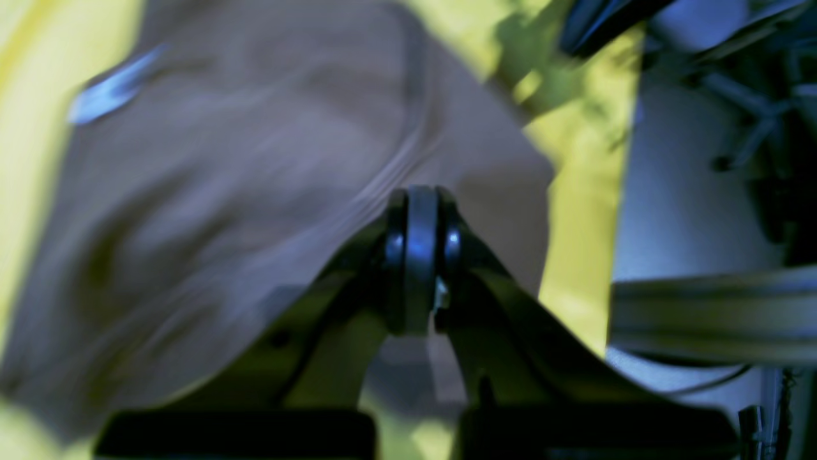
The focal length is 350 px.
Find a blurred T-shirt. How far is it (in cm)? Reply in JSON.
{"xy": [242, 192], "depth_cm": 18.6}
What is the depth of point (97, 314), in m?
0.16
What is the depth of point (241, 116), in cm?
19.4
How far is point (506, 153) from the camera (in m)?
0.24
